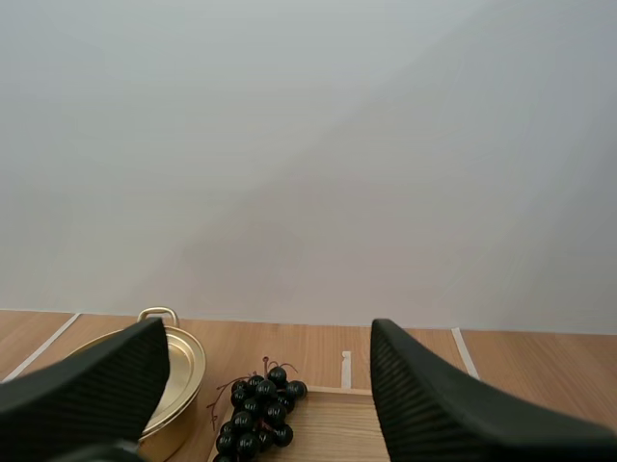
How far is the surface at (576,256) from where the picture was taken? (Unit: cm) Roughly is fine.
50 cm.
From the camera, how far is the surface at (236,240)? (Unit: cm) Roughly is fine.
I'd say 53 cm.
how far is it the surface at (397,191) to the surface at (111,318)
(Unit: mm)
Around 496 mm, point to point.
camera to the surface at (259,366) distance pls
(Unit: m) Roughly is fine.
It's roughly 0.50 m from the lens.
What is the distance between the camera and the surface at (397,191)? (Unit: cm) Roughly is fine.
Looks like 48 cm.
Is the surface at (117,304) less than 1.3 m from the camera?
Yep.
